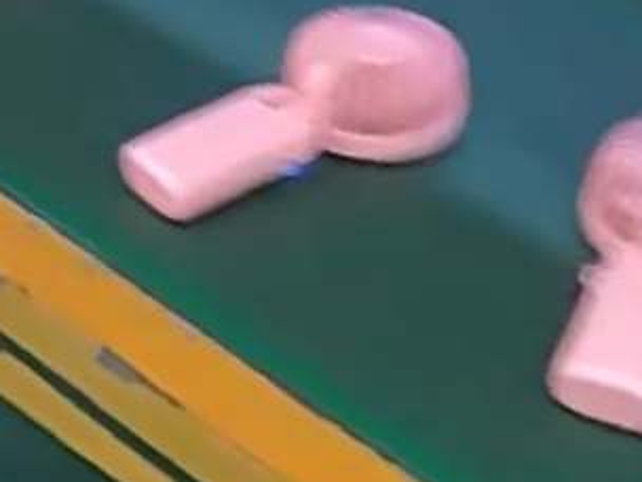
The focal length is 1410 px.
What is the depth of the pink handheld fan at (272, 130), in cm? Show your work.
Edge pixels: (118, 153), (468, 60)
Real size ≈ 18.1 cm
Size in the image = √((468 − 118)² + (153 − 60)²) = 362 px
Distance = focal length × real size ÷ size in the image = 1410 × 18.1 ÷ 362 = 70.5 cm
